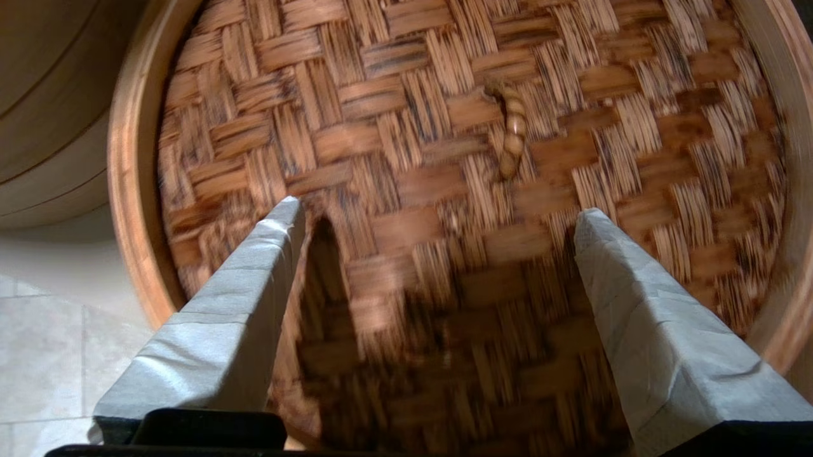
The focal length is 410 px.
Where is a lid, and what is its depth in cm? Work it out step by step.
Location: (393, 114)
Opposite edges: (166, 228), (786, 228)
Size in the image = 786 − 166 = 620 px
Real size ≈ 23.5 cm
Distance = focal length × real size ÷ size in the image = 410 × 23.5 ÷ 620 = 15.5 cm
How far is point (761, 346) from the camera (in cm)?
14.8
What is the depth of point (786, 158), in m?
0.155
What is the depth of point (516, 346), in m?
0.150
